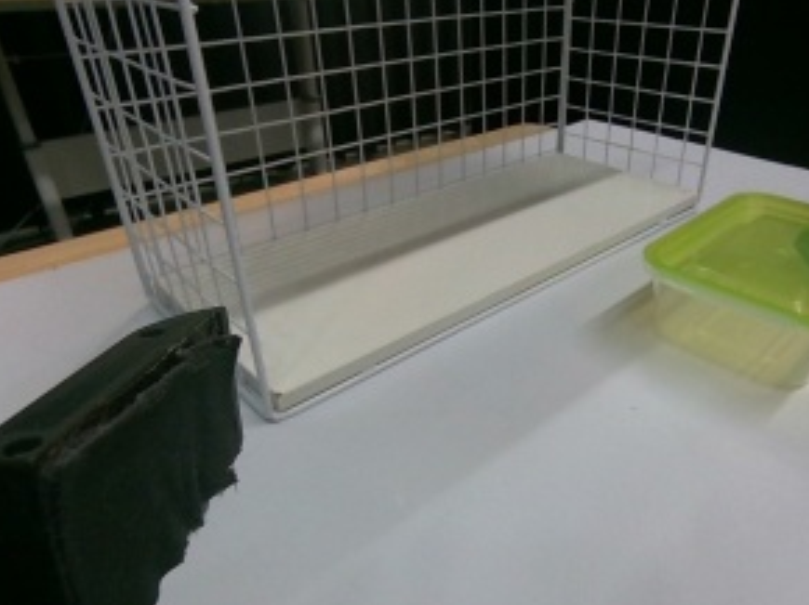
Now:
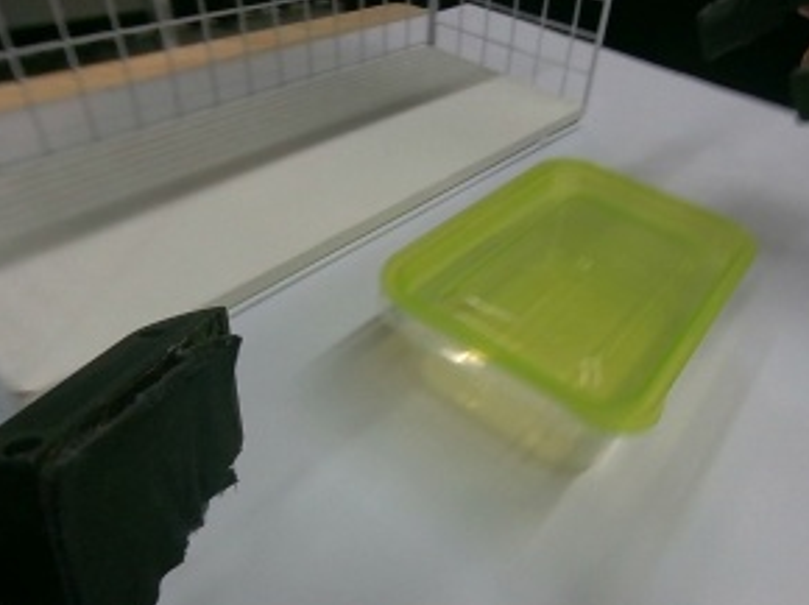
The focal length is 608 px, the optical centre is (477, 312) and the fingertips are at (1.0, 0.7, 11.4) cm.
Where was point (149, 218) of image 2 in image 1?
[351, 281]
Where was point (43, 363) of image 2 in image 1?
[288, 375]
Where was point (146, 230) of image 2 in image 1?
[350, 288]
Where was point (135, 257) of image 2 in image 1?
[344, 307]
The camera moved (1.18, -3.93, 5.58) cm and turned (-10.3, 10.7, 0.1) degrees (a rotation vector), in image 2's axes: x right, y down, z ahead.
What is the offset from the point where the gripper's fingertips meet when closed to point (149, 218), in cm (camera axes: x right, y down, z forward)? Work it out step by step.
Match in image 1: (351, 281)
Lens distortion: small
Without the rotation = (351, 281) rotated by (10.3, -10.7, -0.1) degrees = (221, 164)
Disparity in x = 221 - 149 = 72 px
Pixels from centre = 221 - 477 = -256 px
Depth = (focal length · move right - pixels from centre · move ahead) / disparity = (608 · 1.18 - (-256) · 5.58) / 72 = (717.44 - (-1428.48)) / 72 = 2145.92 / 72 = 29.8 cm
Right of the camera ≈ -16.2 cm
Down from the camera ≈ -4.7 cm
From the fingertips = (right, down, depth) - fingertips = (-16.2, -4.7, 29.8) - (1.0, 0.7, 11.4) = (-17.2, -5.4, 18.4) cm
Would the fingertips close on that exact spot? no
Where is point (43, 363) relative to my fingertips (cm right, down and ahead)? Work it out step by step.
Match in image 1: (288, 375)
Lens distortion: small
Without the rotation = (288, 375) rotated by (10.3, -10.7, -0.1) degrees = (155, 266)
Disparity in x = 155 - 43 = 112 px
Pixels from centre = 155 - 477 = -322 px
Depth = (focal length · move right - pixels from centre · move ahead) / disparity = (608 · 1.18 - (-322) · 5.58) / 112 = (717.44 - (-1796.76)) / 112 = 2514.2 / 112 = 22.4 cm
Right of the camera ≈ -16.2 cm
Down from the camera ≈ 1.9 cm
From the fingertips = (right, down, depth) - fingertips = (-16.2, 1.9, 22.4) - (1.0, 0.7, 11.4) = (-17.2, 1.2, 11.0) cm
Would the fingertips close on that exact spot? no
